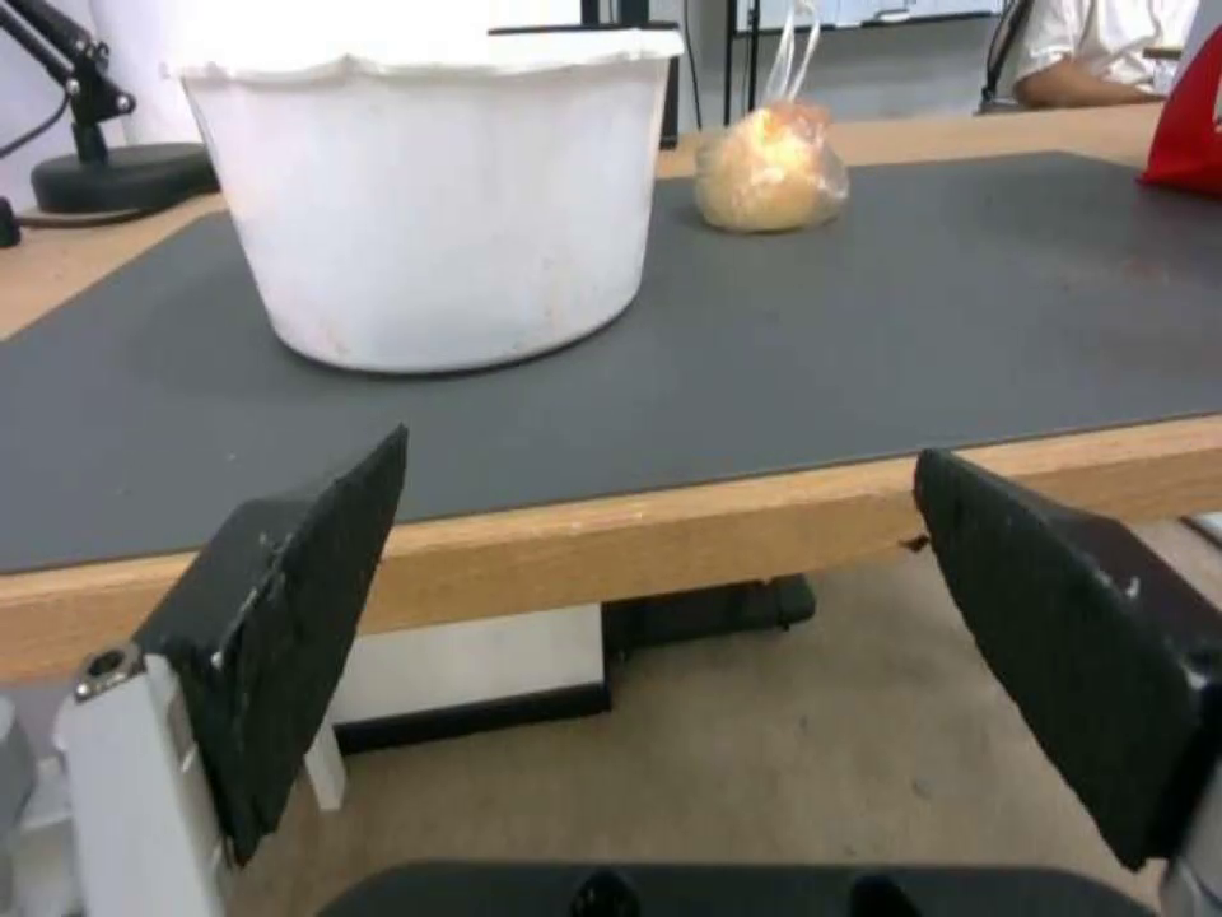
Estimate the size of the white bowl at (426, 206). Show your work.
True size ≈ 18.6 cm
Edges: (236, 223), (652, 187)
Apparent size = √((652 - 236)² + (223 - 187)²) = 418 px
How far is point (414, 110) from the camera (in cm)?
22.2
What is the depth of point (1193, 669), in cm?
6.8
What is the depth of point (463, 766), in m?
1.091
